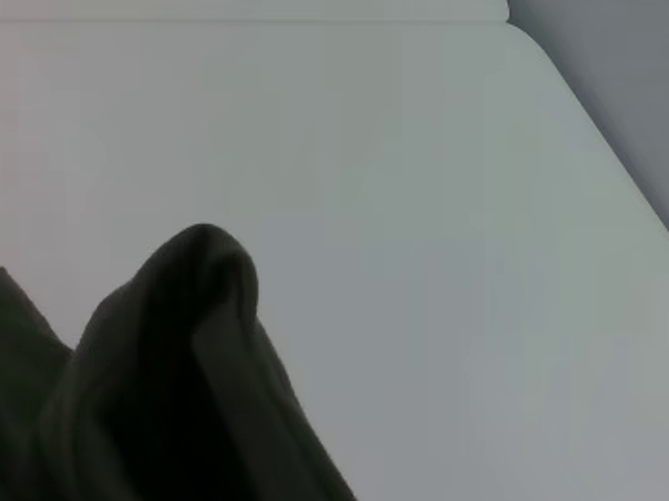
Estimate the camera's range to point (343,19). Use inches.
22.5 in

Could you figure out which of point (664,352) and point (61,334) is farther away?
point (664,352)

camera to point (215,219) distance pls
Use inches.
17.0 in

Taking depth into account, what's the distance between point (666,463) and point (449,71) (inches)?
9.0 in

I'd like the distance from the camera to point (666,463). Use inches.
21.2 in

closest to cam between point (4,403) and point (449,71)?
point (4,403)

what's the real distance point (343,19) to point (664,352)
Use inches.
9.3 in

Can you estimate how far point (61,334) is from point (4,403) (inches)?
1.4 in

